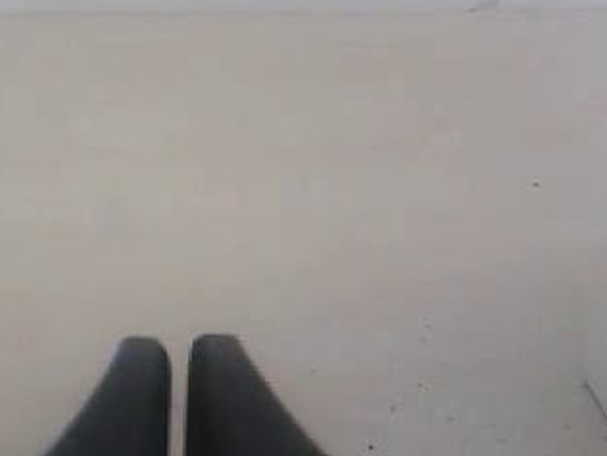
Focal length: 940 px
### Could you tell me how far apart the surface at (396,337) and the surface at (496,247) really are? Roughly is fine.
Around 10 cm, point to point.

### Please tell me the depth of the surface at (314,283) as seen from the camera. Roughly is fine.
The surface at (314,283) sits about 45 cm away.

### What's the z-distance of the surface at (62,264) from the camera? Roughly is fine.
That's 43 cm.

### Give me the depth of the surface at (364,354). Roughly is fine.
Roughly 41 cm from the viewpoint.

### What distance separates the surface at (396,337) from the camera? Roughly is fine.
It's about 42 cm away.

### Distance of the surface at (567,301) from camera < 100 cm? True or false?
True

